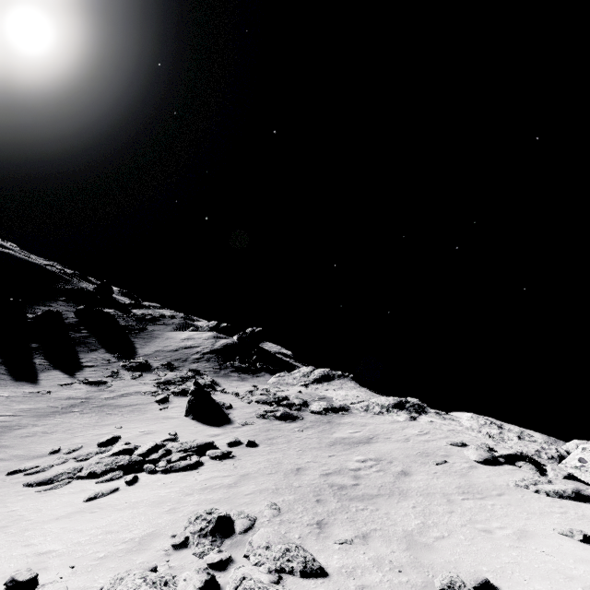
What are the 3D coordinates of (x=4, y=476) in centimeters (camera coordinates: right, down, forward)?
(-1209, 753, 1226)

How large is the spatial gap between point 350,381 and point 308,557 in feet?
90.1

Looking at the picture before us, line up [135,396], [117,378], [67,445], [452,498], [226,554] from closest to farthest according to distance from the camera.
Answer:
[226,554] → [452,498] → [67,445] → [135,396] → [117,378]

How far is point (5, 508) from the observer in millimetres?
9383

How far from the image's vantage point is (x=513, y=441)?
1731 cm

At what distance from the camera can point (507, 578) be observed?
607 cm

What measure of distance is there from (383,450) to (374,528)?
729cm

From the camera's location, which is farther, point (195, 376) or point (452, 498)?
point (195, 376)

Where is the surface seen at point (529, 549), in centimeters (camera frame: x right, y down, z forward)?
(572, 622, 720)

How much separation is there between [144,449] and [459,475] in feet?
44.5

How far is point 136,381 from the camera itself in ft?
92.3

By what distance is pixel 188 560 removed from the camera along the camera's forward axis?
21.1 ft

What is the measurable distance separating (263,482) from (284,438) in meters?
6.01

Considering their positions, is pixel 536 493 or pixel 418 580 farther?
pixel 536 493

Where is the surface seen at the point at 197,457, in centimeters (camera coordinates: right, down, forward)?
(-422, 706, 1280)

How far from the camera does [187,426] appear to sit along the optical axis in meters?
18.3

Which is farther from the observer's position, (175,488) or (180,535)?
(175,488)

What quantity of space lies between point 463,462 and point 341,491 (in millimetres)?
6955

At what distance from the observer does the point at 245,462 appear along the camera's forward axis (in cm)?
1254

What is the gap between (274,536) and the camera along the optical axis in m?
6.90

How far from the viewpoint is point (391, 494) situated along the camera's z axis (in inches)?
395

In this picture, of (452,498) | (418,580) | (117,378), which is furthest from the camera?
(117,378)

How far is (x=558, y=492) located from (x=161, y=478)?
46.1 feet
